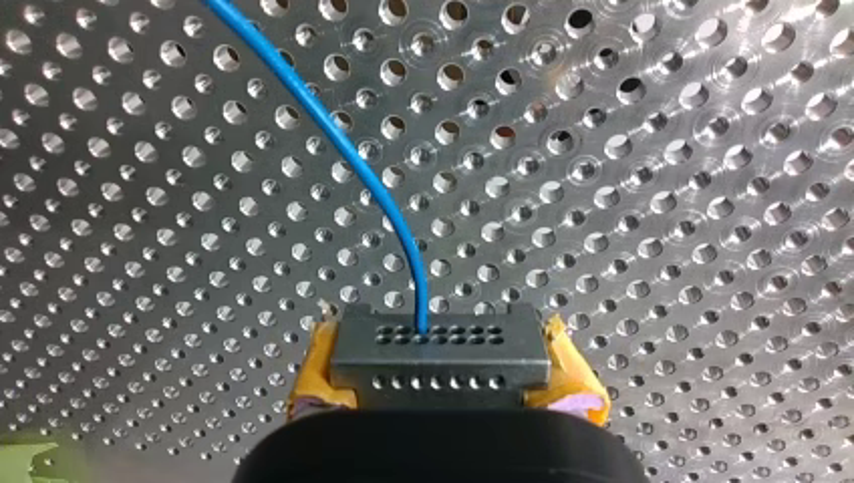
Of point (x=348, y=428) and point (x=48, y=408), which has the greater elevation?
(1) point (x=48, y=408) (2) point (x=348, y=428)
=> 2
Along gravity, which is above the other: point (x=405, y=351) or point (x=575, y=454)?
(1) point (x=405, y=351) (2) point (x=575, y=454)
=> 2
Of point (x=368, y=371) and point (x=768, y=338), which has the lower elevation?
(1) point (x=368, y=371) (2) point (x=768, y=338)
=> 2
